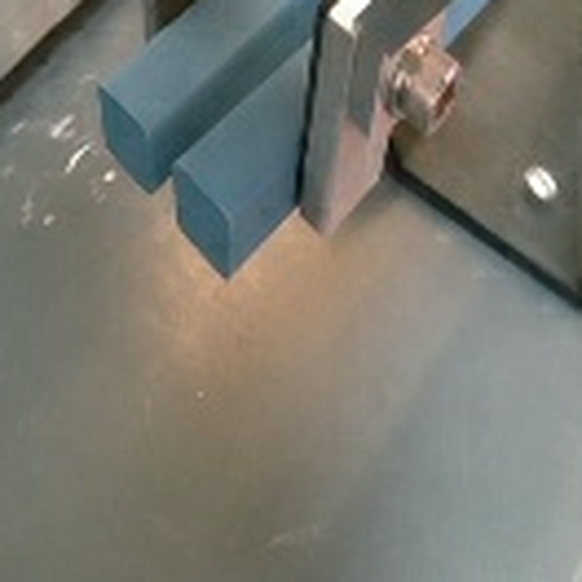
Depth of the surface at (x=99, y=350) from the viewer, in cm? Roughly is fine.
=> 24 centimeters.
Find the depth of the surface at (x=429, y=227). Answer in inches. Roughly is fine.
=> 11 inches.
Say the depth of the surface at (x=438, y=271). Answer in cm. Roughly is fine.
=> 26 centimeters.
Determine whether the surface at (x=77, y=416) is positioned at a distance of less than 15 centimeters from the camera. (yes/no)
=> No.
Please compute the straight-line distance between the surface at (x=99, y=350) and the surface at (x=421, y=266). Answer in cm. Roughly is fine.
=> 12 centimeters.
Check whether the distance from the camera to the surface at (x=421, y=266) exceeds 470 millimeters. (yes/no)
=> No.
